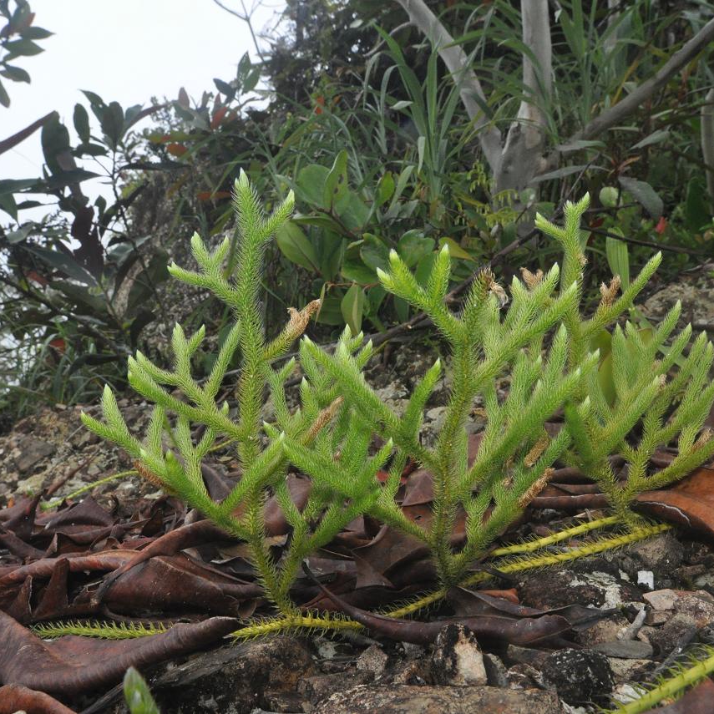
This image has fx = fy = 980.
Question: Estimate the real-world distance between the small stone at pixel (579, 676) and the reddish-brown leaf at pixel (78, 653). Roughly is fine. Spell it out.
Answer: sixteen centimetres

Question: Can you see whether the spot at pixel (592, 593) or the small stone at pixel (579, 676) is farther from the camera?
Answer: the spot at pixel (592, 593)

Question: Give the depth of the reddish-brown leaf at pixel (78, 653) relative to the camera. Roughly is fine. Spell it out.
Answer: thirty-three centimetres

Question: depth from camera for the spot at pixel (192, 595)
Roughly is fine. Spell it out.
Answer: thirty-five centimetres

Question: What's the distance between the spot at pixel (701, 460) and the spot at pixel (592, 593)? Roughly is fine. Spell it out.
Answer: seven centimetres

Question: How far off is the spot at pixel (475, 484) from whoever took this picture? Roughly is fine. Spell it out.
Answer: thirty-four centimetres

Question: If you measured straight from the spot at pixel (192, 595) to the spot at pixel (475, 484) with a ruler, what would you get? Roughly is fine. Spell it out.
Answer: eleven centimetres

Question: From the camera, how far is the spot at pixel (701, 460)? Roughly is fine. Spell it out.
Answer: thirty-eight centimetres

